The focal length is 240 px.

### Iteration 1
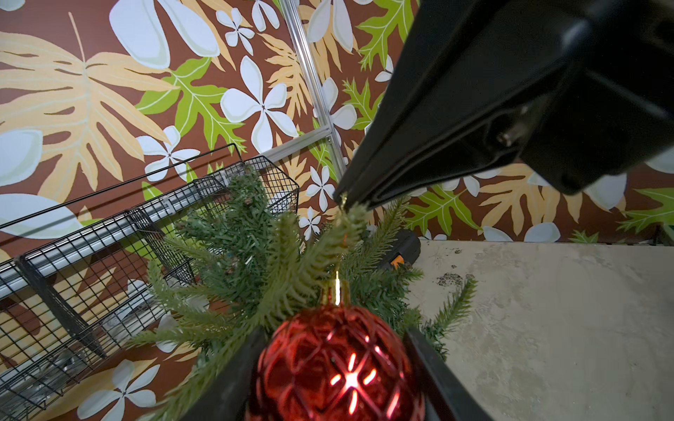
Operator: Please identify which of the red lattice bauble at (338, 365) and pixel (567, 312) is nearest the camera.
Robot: The red lattice bauble at (338, 365).
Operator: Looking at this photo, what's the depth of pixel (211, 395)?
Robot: 5.7cm.

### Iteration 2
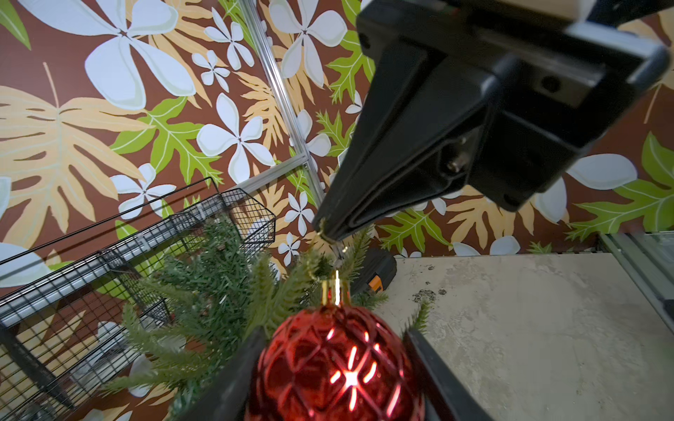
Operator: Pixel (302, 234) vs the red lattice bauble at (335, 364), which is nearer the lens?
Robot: The red lattice bauble at (335, 364).
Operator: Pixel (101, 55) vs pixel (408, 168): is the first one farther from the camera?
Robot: Yes.

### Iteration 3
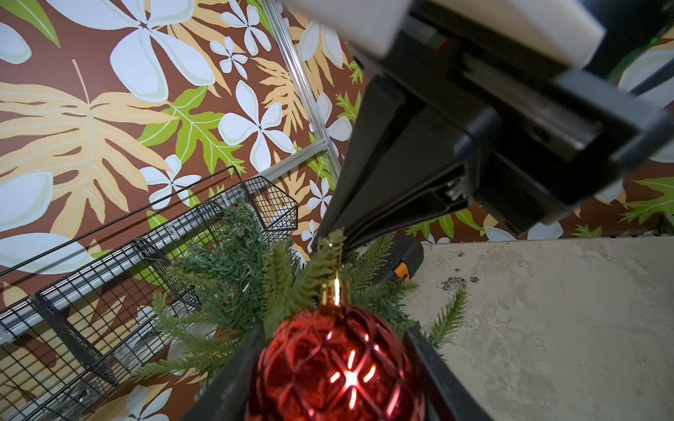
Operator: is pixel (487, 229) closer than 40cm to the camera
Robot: No.
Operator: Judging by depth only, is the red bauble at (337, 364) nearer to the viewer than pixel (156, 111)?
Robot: Yes.
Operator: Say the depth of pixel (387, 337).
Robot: 7.4cm.
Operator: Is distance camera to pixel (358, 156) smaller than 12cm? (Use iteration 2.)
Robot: Yes.
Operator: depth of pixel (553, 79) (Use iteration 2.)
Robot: 7.5cm.
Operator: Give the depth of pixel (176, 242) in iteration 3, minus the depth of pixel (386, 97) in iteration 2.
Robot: 35.7cm.
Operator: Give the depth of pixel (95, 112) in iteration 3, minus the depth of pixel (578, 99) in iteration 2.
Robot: 31.3cm.
